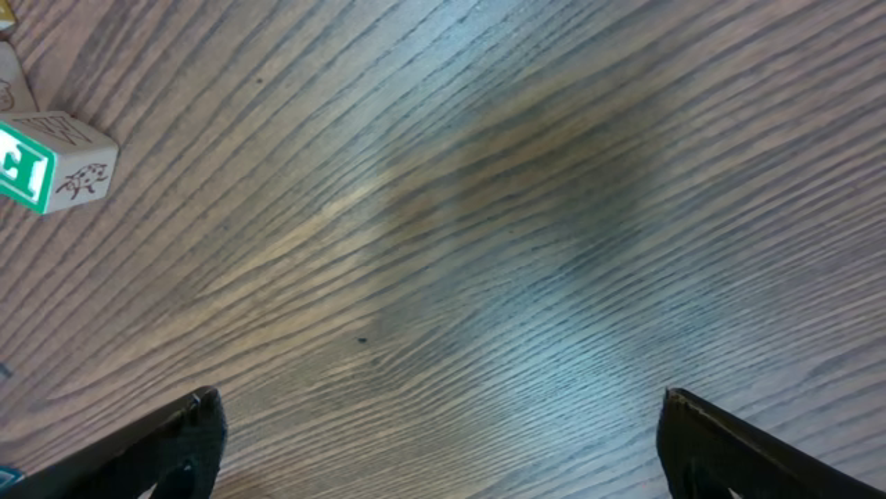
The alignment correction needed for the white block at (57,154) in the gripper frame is 14.9cm to the left and 3.2cm up.
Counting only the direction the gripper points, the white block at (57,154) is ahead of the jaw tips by 9.9cm.
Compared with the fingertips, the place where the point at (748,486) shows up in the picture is lower.
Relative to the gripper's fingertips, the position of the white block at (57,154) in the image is higher.
